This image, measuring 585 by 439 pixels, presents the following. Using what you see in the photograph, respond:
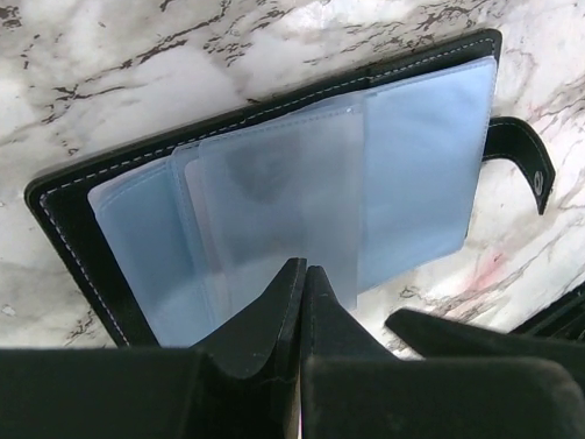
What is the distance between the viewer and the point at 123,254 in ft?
0.422

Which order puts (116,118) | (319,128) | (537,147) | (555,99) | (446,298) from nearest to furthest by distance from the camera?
(116,118), (319,128), (537,147), (555,99), (446,298)

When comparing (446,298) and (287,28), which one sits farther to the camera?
(446,298)

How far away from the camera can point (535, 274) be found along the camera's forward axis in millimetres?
307

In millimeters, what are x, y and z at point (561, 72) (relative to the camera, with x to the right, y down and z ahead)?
(120, -66, 195)

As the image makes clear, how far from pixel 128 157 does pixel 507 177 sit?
18.1 centimetres

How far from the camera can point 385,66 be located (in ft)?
0.468

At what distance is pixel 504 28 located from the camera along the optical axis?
0.537 ft

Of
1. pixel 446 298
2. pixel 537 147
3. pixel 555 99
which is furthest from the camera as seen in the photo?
pixel 446 298

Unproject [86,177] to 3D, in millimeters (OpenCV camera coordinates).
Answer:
(-51, -10, 117)

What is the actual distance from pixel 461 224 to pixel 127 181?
14.5cm

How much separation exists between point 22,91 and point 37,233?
39mm

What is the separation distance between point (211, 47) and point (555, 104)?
0.555ft

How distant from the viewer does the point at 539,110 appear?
203 millimetres

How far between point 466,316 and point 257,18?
23.8 centimetres

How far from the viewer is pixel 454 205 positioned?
19.1 centimetres

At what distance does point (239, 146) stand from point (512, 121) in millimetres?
119

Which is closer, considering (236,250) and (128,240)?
(128,240)

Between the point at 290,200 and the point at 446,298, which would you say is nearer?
the point at 290,200

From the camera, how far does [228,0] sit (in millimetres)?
114

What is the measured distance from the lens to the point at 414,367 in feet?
0.105

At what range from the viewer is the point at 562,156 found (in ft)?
0.772

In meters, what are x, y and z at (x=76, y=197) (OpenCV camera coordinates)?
(-0.054, -0.006, 0.117)
